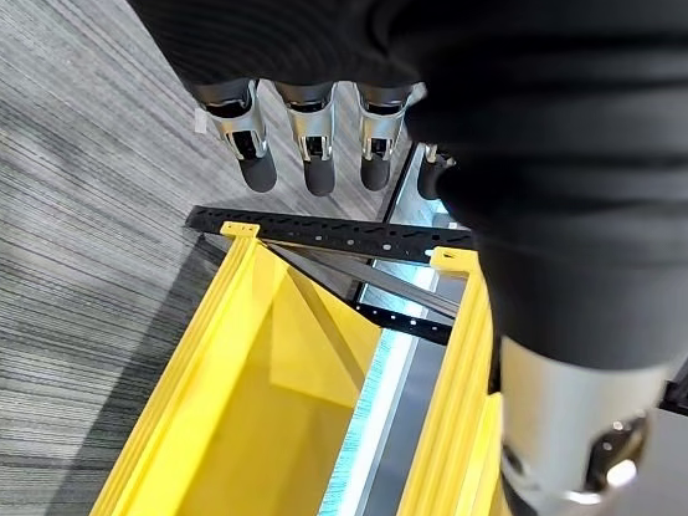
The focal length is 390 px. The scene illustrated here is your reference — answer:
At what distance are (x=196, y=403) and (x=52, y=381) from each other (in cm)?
22.3

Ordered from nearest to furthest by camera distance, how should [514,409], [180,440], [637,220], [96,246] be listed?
1. [637,220]
2. [514,409]
3. [180,440]
4. [96,246]

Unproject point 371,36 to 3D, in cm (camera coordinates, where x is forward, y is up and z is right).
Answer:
(6.3, 3.5, 0.4)

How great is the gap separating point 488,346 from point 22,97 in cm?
60.0

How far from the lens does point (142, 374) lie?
23.21 inches

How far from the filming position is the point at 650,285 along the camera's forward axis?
1.94 inches

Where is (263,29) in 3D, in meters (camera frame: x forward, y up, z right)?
(0.073, 0.042, -0.015)

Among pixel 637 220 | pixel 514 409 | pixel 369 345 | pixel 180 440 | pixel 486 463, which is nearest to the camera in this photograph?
pixel 637 220

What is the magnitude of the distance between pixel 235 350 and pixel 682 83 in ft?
1.620

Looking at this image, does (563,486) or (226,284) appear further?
(226,284)

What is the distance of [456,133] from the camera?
0.181ft

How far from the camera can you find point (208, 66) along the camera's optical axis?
0.089 meters

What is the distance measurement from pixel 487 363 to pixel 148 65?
611 millimetres

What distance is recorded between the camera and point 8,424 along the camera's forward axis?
47.8 centimetres

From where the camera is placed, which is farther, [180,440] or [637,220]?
[180,440]

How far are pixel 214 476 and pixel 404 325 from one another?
464 mm

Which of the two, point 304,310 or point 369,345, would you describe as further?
point 369,345

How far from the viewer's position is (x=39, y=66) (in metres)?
0.493

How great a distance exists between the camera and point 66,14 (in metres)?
0.510

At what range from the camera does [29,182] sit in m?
0.489

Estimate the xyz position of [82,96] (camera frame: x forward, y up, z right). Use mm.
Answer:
(525, 215, -349)

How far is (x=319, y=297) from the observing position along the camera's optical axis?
593mm
